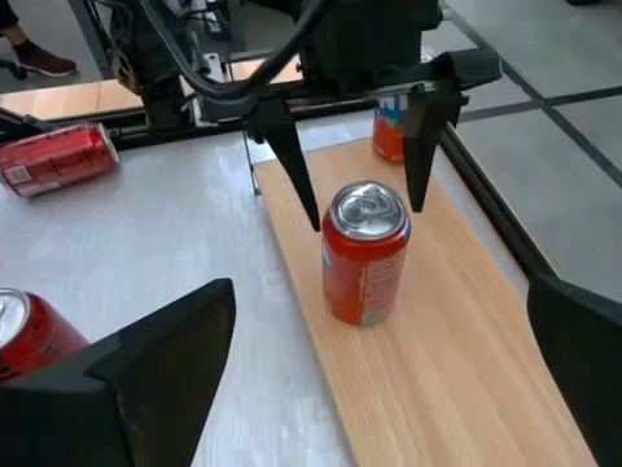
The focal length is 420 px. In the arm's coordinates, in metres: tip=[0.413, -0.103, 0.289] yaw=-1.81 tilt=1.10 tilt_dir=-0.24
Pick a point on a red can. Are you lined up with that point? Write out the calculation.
Red can: at (366, 253)
Spot straight below the gripper: below the picture
Offset right in the picture ≈ 0.007 m
Offset up in the picture ≈ 0.125 m
Picture right, in the arm's axes = (cos(yaw), sin(yaw)) = (cos(-1.81), sin(-1.81)) = (-0.237, -0.972)
Picture up, in the arm's axes = (-sin(yaw), cos(yaw)) = (0.972, -0.237)
Move = offset right × picture right + offset up × picture up = 0.007 × (-0.237, -0.972) + 0.125 × (0.972, -0.237) = (0.120, -0.036) m
Target = tip + move = (0.413, -0.103) + (0.120, -0.036) = (0.533, -0.139) m
Distance to move = √(0.120² + (-0.036)²) = 0.125 m
Lined up (within 0.02 m)? 0.125 ≥ 0.02, so no
